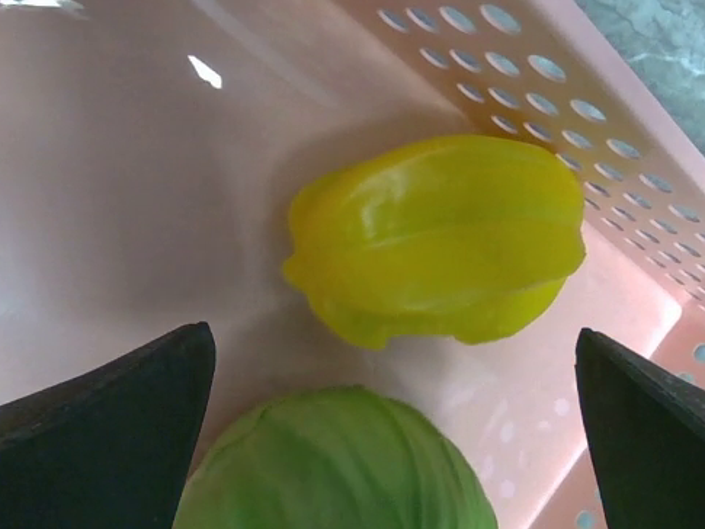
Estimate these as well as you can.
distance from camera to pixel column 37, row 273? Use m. 0.169 meters.
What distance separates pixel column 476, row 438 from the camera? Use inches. 9.7 inches.
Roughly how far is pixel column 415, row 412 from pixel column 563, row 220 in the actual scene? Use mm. 68 millimeters.
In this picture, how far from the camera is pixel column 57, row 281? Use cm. 17.2 centimeters.
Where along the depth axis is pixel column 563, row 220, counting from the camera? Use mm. 164 millimeters.
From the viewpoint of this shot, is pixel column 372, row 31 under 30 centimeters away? Yes.
